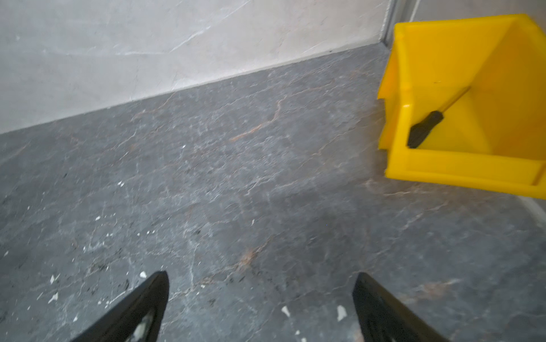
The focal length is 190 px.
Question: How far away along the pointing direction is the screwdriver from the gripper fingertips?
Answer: I'd say 15.8 cm.

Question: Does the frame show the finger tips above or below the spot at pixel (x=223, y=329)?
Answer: In the frame, the finger tips are above the spot at pixel (x=223, y=329).

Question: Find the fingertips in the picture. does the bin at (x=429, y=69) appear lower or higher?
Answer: In the picture, the bin at (x=429, y=69) appears higher than the fingertips.

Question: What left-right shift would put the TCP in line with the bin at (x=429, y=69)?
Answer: Estimate: 22.5 cm to the right.

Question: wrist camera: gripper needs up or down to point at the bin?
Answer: It has to go up to point at the bin.

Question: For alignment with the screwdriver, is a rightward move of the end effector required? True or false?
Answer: true

